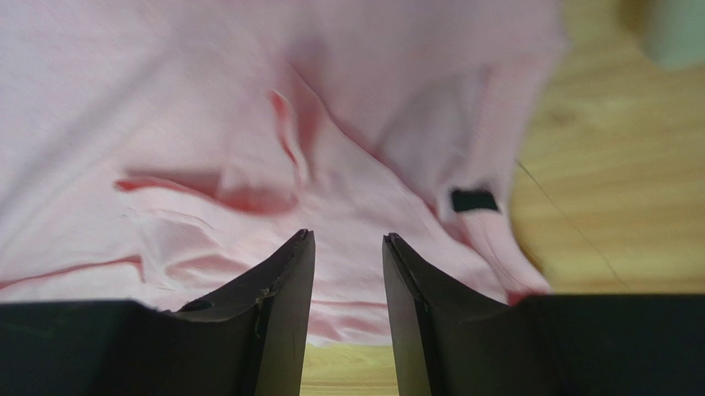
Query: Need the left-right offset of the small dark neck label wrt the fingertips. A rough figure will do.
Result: Approximately 0.06 m right.
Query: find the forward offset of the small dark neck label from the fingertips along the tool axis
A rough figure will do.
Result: Around 0.02 m forward.
